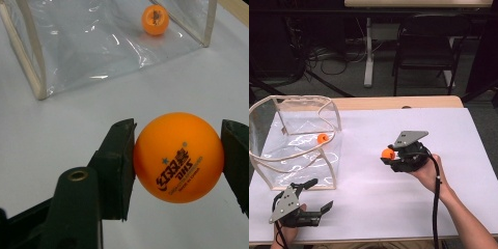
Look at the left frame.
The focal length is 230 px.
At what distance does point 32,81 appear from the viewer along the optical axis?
0.28 m

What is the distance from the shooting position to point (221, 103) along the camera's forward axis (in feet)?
0.87

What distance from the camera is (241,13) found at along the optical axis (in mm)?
414

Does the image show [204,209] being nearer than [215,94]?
Yes

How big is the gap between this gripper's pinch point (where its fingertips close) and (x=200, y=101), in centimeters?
17.4

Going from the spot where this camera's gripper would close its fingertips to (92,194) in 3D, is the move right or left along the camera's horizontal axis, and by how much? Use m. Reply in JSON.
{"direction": "left", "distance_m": 0.034}

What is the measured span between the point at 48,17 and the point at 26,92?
0.477 ft

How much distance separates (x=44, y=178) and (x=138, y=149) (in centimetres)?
15.4

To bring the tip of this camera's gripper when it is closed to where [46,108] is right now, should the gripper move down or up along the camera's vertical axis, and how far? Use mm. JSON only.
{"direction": "up", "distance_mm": 26}

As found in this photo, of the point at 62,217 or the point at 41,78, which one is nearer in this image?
the point at 62,217

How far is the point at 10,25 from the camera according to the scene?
33.4cm

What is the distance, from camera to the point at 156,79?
0.29 meters

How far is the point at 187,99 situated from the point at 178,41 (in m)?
0.12

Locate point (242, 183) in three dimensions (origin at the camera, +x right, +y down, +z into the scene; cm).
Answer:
(4.1, 2.1, 7.4)

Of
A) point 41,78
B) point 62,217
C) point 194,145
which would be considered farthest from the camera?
point 41,78

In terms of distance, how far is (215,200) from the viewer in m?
0.20

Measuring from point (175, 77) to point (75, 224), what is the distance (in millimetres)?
263

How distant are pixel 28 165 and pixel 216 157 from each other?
0.19 metres

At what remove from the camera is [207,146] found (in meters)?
0.08

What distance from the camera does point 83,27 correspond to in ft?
1.12

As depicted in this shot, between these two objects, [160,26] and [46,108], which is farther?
[160,26]

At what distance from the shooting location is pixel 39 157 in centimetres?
22.8

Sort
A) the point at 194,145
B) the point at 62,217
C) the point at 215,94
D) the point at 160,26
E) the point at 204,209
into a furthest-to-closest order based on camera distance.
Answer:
1. the point at 160,26
2. the point at 215,94
3. the point at 204,209
4. the point at 194,145
5. the point at 62,217

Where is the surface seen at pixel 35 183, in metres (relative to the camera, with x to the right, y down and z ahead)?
(-0.078, 0.052, 0.214)

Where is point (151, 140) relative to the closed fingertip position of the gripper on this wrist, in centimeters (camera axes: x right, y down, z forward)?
(-1.6, -0.2, -2.3)

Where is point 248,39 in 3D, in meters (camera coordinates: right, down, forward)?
(0.200, -0.137, 0.337)

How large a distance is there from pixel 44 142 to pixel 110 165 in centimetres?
17.9
